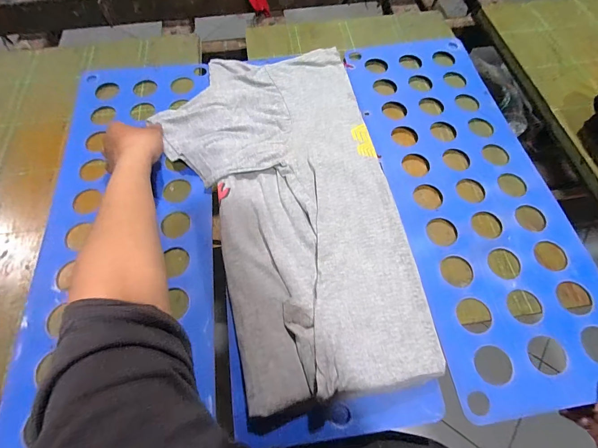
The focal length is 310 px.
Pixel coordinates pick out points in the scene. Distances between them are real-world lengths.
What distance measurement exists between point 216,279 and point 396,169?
291mm

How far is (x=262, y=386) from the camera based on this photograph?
309mm

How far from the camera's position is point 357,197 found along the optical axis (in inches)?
16.14

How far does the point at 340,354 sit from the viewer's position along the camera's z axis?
0.31m

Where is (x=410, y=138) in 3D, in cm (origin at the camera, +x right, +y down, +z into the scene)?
(17.1, -13.1, 47.3)

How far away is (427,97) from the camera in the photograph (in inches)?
20.18

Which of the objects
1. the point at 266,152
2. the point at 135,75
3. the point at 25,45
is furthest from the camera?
the point at 25,45

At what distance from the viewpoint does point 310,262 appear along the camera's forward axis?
0.37 m

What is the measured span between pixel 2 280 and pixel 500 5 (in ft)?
3.21

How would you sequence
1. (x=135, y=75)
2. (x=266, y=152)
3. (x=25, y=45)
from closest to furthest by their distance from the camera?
1. (x=266, y=152)
2. (x=135, y=75)
3. (x=25, y=45)

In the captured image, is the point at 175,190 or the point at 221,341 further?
the point at 175,190

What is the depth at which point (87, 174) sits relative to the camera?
0.45 meters

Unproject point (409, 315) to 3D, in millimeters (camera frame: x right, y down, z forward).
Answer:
(121, 101, 341)

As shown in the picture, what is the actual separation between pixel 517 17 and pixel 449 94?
284mm

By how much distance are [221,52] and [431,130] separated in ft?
1.50

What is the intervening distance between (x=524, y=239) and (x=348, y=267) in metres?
0.24

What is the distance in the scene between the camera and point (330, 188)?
1.357 ft

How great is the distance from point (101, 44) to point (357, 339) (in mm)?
684

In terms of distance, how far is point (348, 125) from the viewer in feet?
1.51

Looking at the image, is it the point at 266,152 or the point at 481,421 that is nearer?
the point at 481,421

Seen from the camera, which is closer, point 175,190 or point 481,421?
point 481,421

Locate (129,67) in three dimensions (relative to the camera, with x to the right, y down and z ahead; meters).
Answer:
(-0.299, -0.276, 0.545)

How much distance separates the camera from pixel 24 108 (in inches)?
19.48
